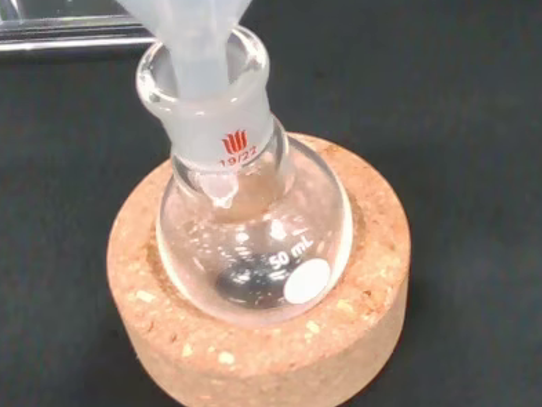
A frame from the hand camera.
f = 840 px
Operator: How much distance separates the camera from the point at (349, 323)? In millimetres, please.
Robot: 199 millimetres, roughly.
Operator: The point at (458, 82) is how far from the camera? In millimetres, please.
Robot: It's about 294 millimetres away.
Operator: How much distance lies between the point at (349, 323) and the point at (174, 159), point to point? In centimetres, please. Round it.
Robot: About 6 centimetres.
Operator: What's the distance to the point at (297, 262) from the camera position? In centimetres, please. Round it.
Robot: Its depth is about 20 centimetres.
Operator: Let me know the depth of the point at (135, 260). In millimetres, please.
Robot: 214 millimetres from the camera.
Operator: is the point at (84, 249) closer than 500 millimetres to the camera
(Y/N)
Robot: Y
